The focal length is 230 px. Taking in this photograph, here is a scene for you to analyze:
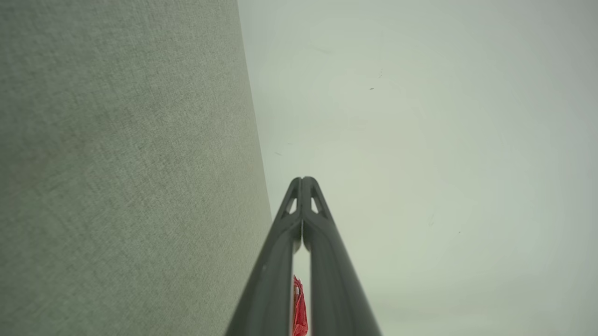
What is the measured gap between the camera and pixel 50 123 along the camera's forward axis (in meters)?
0.102

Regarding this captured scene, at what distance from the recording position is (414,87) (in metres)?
0.470

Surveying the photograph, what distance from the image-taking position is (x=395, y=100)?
483mm
